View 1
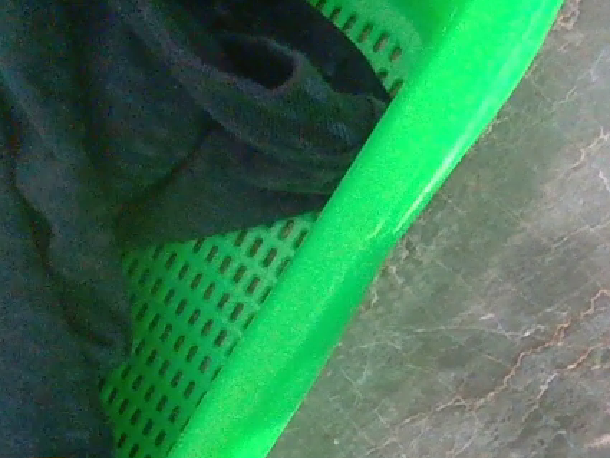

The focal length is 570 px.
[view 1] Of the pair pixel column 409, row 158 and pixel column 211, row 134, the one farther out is pixel column 211, row 134.
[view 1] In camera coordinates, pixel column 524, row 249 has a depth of seventeen centimetres.
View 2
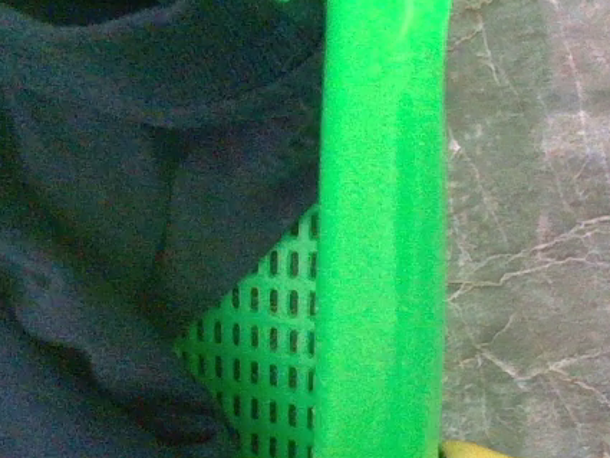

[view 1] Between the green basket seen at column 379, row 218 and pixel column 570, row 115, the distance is eleven centimetres.
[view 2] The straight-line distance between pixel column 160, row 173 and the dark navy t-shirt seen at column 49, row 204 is three centimetres.
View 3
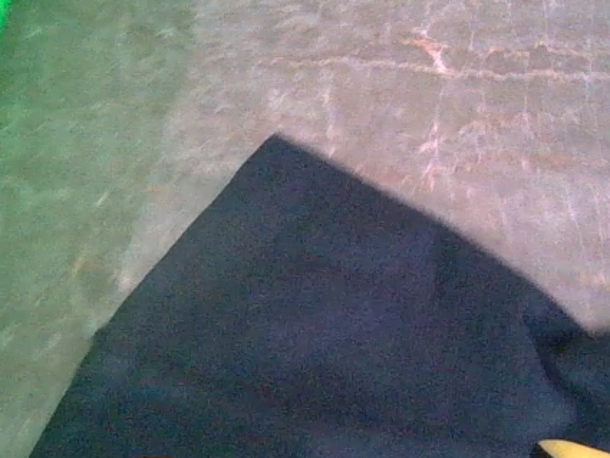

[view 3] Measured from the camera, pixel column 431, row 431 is twenty centimetres away.
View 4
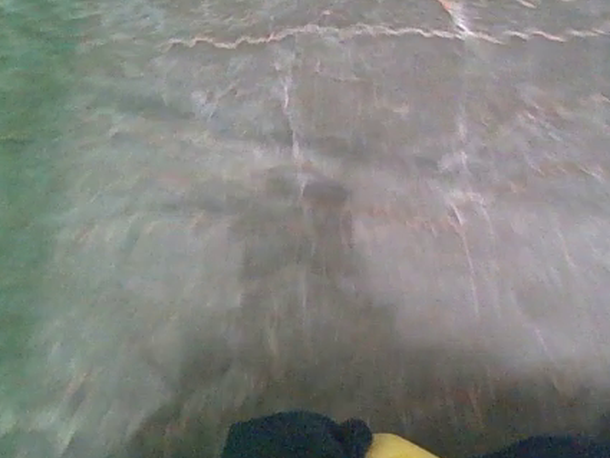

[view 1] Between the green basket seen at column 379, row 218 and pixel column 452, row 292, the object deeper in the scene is pixel column 452, row 292.
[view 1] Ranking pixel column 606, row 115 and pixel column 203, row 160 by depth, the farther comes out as pixel column 203, row 160.
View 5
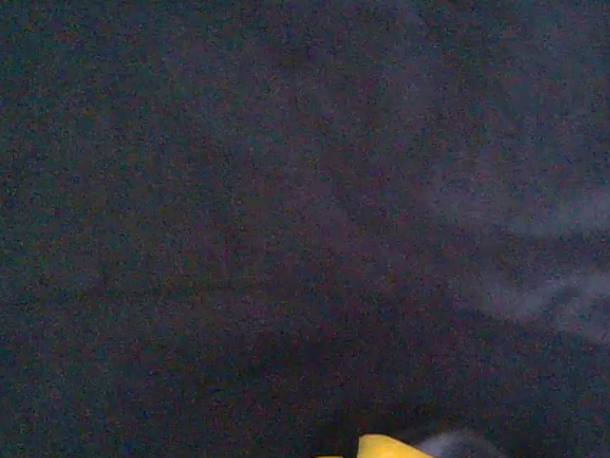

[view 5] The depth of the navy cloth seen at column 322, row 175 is thirteen centimetres.
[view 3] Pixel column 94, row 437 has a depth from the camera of twenty centimetres.
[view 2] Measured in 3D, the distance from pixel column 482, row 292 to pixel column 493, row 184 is three centimetres.
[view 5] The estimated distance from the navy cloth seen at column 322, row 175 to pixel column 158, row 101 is four centimetres.
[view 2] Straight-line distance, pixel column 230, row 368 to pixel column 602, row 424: ten centimetres.
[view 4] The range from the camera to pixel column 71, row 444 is fourteen centimetres.
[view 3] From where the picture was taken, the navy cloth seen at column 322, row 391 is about twenty centimetres away.
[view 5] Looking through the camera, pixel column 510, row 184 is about thirteen centimetres away.
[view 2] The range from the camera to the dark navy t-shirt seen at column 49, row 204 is sixteen centimetres.
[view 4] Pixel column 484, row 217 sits fourteen centimetres from the camera.
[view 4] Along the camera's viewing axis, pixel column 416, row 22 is fourteen centimetres out.
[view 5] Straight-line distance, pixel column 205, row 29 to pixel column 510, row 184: eight centimetres.
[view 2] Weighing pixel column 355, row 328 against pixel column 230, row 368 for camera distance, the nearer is pixel column 355, row 328.
